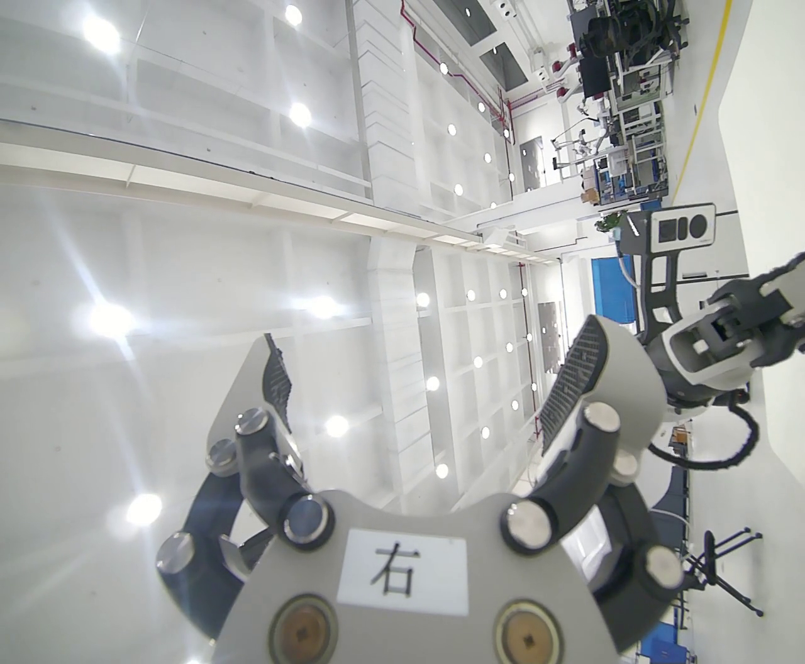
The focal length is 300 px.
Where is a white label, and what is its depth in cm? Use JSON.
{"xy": [390, 570], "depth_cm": 5.8}
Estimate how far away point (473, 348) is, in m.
6.350
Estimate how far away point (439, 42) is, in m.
5.825
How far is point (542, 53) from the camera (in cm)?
619.7
